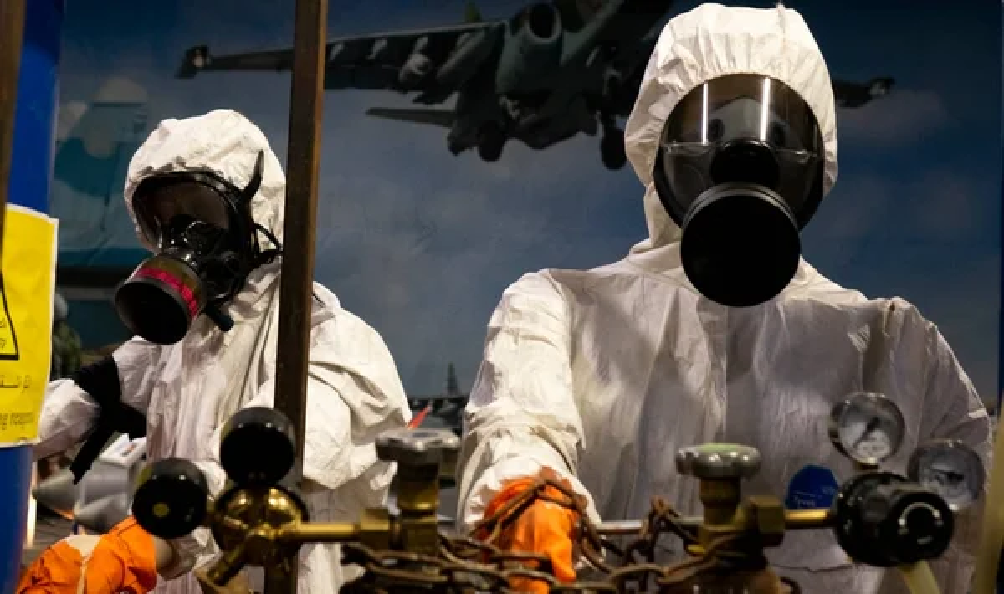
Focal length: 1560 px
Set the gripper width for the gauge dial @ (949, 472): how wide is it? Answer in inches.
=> The physical width of the gauge dial @ (949, 472) comes out to 2.4 inches.
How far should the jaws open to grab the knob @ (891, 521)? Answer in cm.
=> The knob @ (891, 521) has a width of 7.0 centimetres.
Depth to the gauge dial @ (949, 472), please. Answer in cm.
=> The z-distance from the camera to the gauge dial @ (949, 472) is 123.1 centimetres.
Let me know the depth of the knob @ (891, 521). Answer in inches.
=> From the lens, the knob @ (891, 521) is about 46.9 inches away.
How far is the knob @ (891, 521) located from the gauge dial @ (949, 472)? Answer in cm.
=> In the real scene, the knob @ (891, 521) and the gauge dial @ (949, 472) are separated by 7.6 centimetres, point to point.
